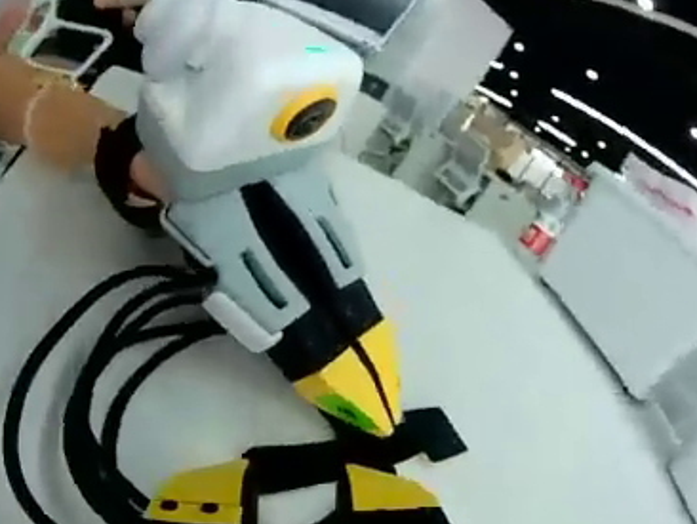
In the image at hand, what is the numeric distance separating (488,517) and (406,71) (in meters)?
4.637

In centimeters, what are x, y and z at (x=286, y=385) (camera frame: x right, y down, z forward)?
(-2.8, 5.8, 17.9)

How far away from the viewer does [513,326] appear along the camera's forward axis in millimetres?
441

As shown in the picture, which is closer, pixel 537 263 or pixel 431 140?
pixel 537 263

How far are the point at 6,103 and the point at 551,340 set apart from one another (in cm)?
64.2

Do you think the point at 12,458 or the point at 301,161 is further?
the point at 301,161

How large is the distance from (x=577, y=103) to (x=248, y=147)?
5.978m

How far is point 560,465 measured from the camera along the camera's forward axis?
25.9 centimetres

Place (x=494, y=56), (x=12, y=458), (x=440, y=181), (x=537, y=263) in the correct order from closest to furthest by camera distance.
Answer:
(x=12, y=458) → (x=537, y=263) → (x=440, y=181) → (x=494, y=56)

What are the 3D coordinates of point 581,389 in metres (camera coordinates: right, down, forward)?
(0.298, 0.156, 0.428)

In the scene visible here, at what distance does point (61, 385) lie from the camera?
11.0 cm

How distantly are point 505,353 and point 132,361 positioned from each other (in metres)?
0.334

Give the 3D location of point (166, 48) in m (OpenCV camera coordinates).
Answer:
(-0.059, -0.073, 0.111)

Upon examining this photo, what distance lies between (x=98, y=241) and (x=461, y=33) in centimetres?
501.6

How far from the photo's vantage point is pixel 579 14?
3.057m

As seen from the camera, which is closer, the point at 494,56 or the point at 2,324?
the point at 2,324

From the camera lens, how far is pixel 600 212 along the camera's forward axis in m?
0.671

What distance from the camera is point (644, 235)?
1.894ft

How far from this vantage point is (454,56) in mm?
4246

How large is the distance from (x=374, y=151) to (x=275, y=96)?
14.251ft

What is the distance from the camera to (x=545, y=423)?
0.976ft

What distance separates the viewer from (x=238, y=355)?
0.177 m

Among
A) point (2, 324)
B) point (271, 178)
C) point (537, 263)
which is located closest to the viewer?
point (2, 324)
